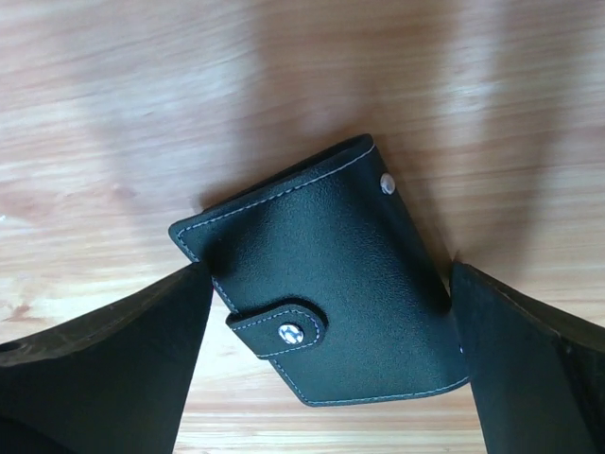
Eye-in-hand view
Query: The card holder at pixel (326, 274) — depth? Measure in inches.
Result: The camera sees the card holder at pixel (326, 274) at a depth of 5.3 inches.
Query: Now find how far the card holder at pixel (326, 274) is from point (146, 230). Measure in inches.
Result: The card holder at pixel (326, 274) lies at a distance from point (146, 230) of about 3.0 inches.
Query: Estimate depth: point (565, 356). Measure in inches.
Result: From where the picture was taken, point (565, 356) is about 2.8 inches away.
